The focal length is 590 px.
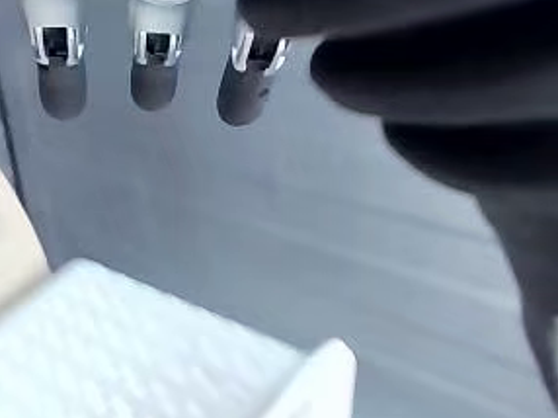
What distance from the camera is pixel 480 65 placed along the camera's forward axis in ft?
0.278

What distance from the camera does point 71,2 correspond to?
0.145 meters

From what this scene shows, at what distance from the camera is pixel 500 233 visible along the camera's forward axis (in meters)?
0.102

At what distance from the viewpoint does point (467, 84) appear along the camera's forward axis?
0.278 feet

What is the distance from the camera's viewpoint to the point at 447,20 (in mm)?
87

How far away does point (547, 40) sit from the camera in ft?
0.234

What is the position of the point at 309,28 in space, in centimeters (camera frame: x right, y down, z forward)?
(0.4, -2.5, 8.3)

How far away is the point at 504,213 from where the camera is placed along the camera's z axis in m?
0.095

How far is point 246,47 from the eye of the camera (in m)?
0.153

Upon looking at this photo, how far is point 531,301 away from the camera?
0.109 meters
